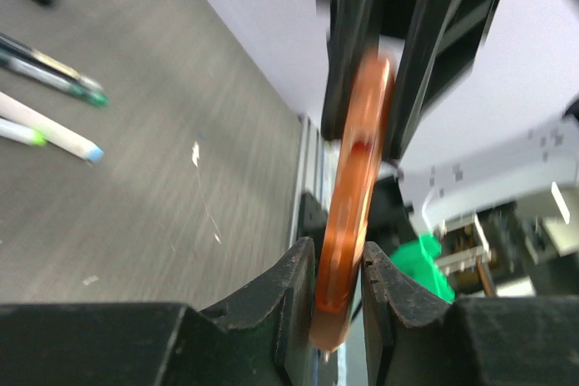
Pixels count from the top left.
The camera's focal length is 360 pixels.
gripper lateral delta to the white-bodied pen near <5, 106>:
Left by 0.20 meters.
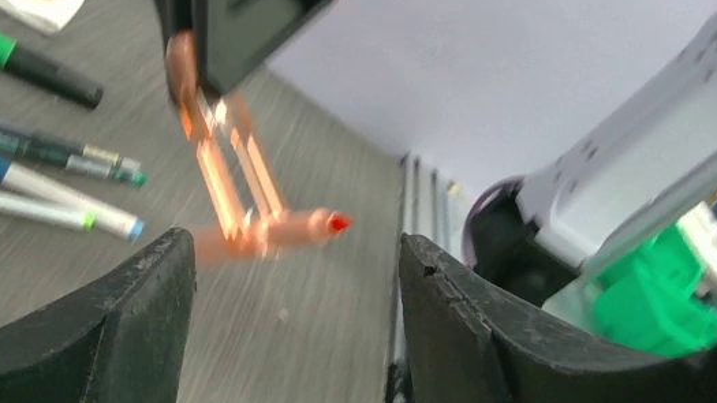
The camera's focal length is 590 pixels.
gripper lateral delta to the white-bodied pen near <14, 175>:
Left by 0.18 meters.
